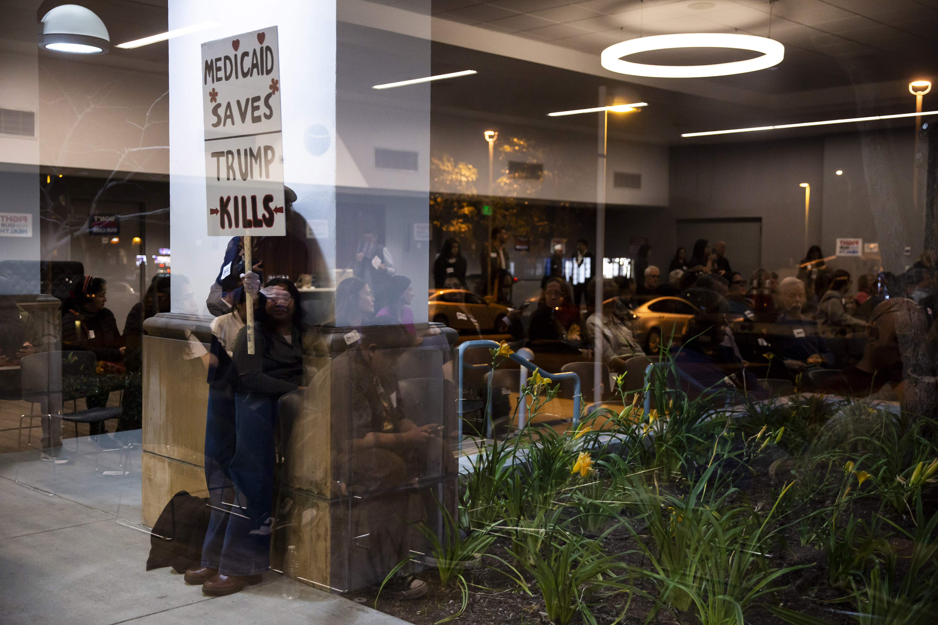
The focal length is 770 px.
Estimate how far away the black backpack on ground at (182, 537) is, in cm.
340.0
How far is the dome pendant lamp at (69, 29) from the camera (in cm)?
398.2
